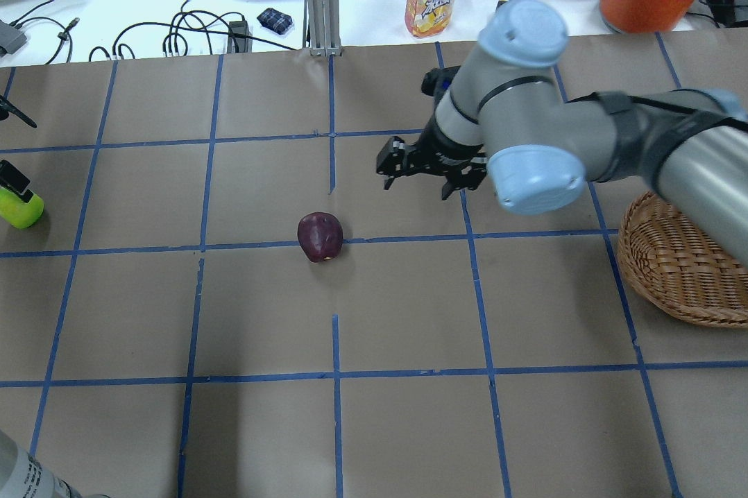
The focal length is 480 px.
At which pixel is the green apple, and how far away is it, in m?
(7, 205), 0.866 m
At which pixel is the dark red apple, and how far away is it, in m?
(320, 234), 0.816 m
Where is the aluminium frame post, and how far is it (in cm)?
(325, 38), 102.3 cm
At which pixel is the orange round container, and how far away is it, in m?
(622, 16), 1.113 m
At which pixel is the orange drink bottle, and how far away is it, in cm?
(422, 18), 113.6 cm
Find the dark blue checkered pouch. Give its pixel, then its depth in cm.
(273, 19), 120.8 cm
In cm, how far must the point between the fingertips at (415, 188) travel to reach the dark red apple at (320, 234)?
17.8
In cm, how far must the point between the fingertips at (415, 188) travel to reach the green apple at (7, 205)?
71.7
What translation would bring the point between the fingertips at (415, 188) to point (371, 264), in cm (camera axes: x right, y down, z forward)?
-5.5, 12.1, 12.0
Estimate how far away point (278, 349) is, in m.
0.81
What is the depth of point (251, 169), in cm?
95.7
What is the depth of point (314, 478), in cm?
72.3
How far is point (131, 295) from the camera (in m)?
0.86
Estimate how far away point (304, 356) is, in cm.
80.1
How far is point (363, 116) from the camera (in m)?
1.00
